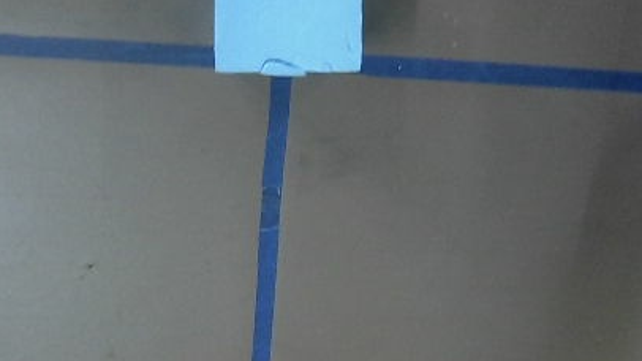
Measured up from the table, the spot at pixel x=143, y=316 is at 0.0 centimetres.
